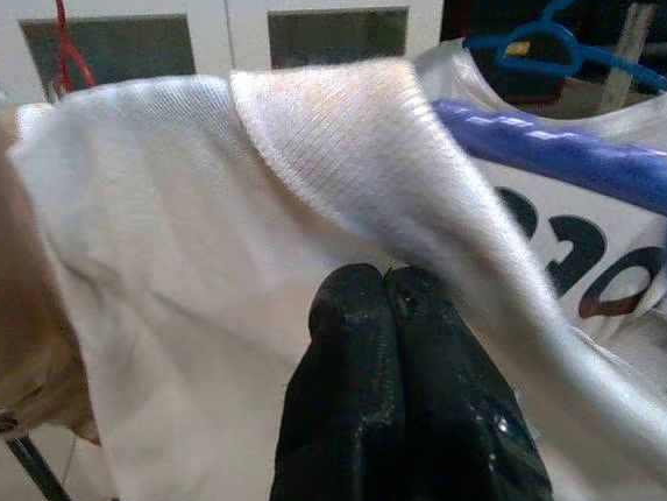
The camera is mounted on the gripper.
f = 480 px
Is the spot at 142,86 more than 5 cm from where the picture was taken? Yep
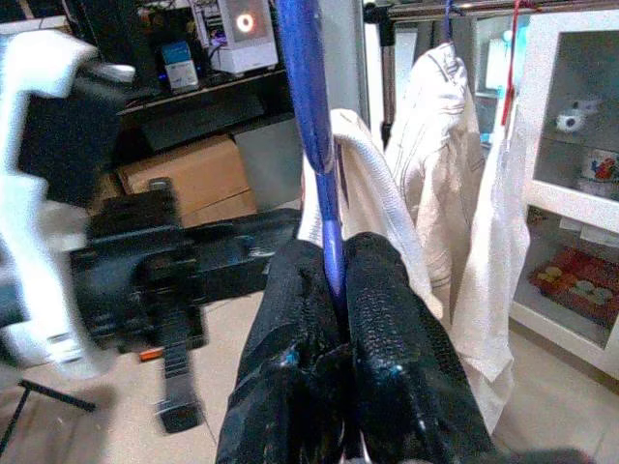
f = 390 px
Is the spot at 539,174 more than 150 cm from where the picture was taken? Nope
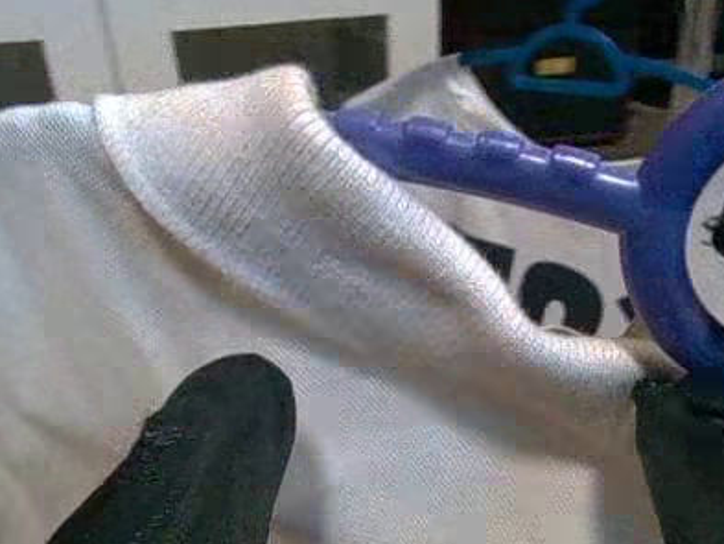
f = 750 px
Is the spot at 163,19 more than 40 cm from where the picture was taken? Yep
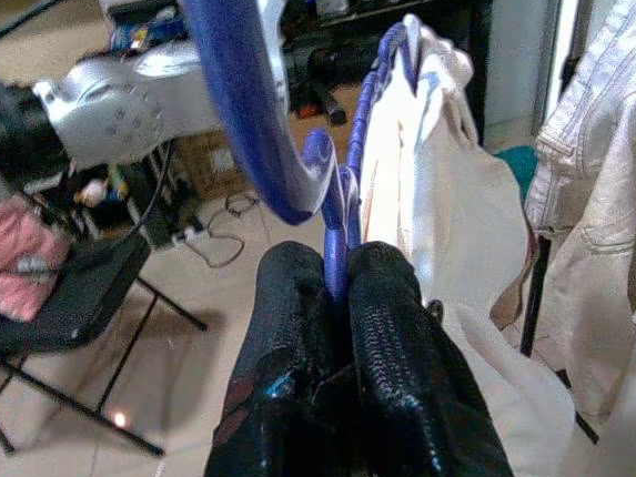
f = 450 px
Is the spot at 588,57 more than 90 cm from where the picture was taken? Nope
